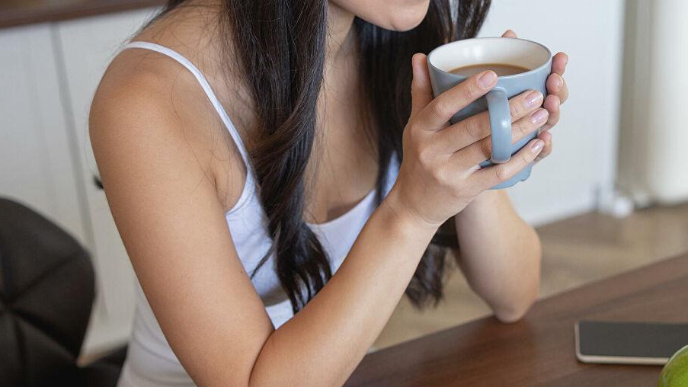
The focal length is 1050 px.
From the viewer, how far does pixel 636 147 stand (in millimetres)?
3064

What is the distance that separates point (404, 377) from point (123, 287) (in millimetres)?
1549

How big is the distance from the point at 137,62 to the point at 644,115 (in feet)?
7.07

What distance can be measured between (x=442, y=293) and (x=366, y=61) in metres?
0.32

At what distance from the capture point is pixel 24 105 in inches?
90.5

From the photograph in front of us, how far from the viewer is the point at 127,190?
41.5 inches

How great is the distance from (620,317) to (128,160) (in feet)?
1.84

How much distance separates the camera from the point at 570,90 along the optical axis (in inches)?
112

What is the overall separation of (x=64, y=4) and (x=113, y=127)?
1.25m

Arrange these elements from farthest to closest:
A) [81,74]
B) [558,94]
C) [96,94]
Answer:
[81,74]
[96,94]
[558,94]

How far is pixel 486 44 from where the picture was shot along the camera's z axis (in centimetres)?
97

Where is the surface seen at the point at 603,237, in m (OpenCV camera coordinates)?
(0.74, 0.13, 2.94)

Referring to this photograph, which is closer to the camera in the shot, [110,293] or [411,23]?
[411,23]

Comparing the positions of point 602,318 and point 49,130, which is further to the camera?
point 49,130

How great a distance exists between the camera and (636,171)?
10.2ft

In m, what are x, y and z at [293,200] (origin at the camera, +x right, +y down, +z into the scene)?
(-0.06, 0.01, 1.20)

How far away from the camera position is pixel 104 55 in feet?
7.59

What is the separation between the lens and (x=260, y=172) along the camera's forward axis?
3.87 feet

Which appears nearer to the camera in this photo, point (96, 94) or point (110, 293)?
point (96, 94)

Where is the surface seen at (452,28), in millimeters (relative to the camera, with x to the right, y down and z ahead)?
(139, -211, 1332)

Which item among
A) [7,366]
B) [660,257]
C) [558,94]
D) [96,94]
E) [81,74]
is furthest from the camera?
[660,257]

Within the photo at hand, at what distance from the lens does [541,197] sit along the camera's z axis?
2.97m

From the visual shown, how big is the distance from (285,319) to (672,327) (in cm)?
47
